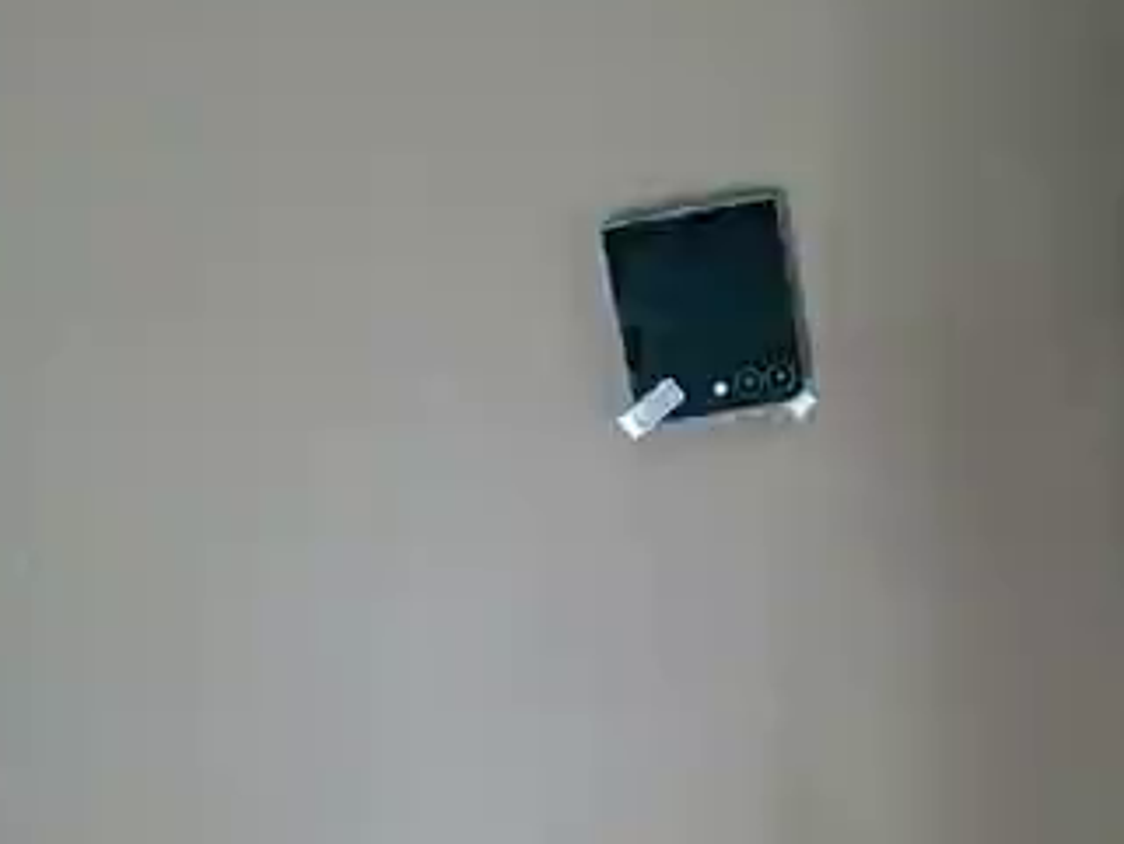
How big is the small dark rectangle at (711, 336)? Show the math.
Physical span ≈ 8.4 cm
Opposite edges: (691, 204), (723, 412)
Span in pixels = sqrt((723 - 691)^2 + (412 - 204)^2) = 210 px
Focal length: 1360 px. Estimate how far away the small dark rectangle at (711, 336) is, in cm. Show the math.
Distance from the camera = focal length * physical span / span in pixels = 1360 * 8.4 / 210 = 54.4 cm
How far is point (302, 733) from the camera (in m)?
0.59
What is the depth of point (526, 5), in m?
0.54
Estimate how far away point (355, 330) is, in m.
0.56
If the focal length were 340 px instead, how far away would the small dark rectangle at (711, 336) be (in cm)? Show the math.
Distance from the camera = focal length * physical span / span in pixels = 340 * 8.4 / 210 = 13.6 cm
